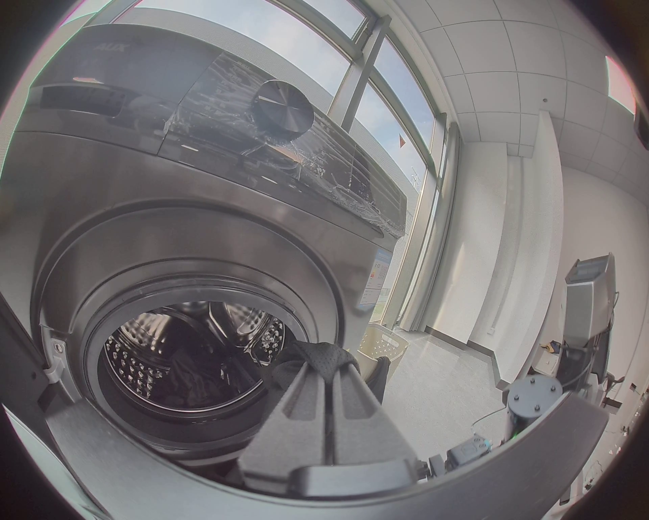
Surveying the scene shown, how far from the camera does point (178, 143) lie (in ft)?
0.304

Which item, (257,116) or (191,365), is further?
(191,365)

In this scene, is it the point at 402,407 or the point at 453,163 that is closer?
the point at 402,407

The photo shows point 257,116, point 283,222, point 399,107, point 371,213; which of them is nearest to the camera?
point 257,116

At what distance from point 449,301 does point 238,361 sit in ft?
7.893

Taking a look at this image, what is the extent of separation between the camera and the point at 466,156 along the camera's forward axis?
5.943 ft

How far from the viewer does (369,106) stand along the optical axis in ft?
3.275

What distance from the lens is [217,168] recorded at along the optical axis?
118 mm

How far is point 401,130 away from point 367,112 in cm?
53.3

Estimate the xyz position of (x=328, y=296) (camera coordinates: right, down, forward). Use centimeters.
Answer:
(0.6, 5.4, 25.2)

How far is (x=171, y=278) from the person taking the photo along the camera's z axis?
0.123 metres

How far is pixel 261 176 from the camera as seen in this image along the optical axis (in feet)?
0.469

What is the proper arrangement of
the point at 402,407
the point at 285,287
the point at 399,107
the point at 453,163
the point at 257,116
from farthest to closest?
the point at 453,163 > the point at 399,107 > the point at 402,407 > the point at 285,287 > the point at 257,116

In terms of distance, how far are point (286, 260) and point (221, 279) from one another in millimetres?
72

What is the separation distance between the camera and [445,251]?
6.617 feet

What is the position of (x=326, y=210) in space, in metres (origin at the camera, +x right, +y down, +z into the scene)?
(0.002, -0.057, 0.200)

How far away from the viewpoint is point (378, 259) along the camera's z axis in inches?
12.11

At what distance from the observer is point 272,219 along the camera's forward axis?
0.164 meters

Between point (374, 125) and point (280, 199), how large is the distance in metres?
1.354

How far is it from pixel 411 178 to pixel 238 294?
1962 millimetres

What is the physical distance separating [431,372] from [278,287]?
5.139 feet

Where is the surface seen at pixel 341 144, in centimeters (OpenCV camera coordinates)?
(2.2, -14.3, 19.4)
